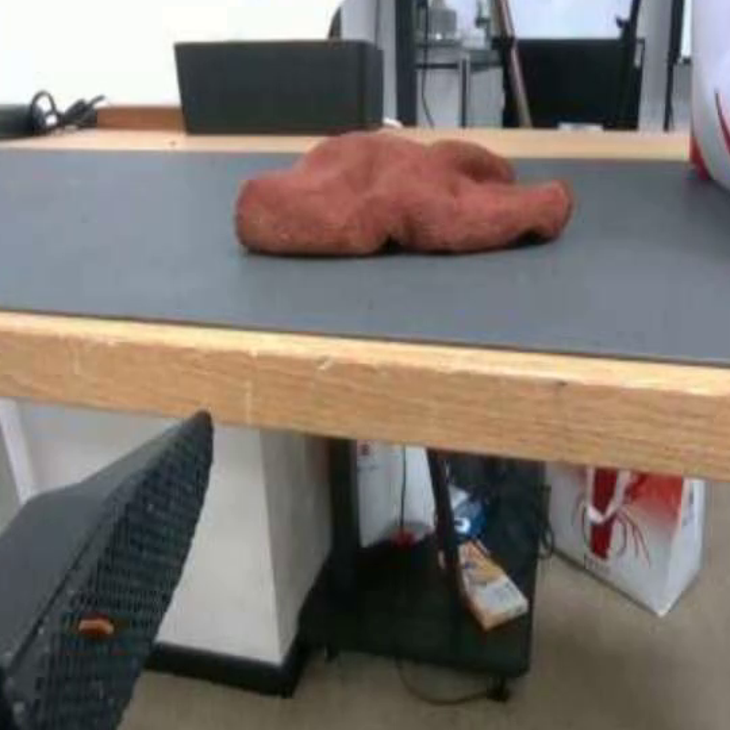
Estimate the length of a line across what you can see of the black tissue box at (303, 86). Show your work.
Real size ≈ 24.2 cm
Edge pixels: (179, 86), (381, 86)
Apparent size = 381 - 179 = 202 px
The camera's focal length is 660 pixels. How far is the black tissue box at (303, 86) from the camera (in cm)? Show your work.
Distance = focal length × real size / apparent size = 660 × 24.2 / 202 = 79.1 cm
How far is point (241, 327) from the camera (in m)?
0.234
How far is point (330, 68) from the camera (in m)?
0.753
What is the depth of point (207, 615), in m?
1.151
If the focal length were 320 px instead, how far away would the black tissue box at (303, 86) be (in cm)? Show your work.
Distance = focal length × real size / apparent size = 320 × 24.2 / 202 = 38.3 cm
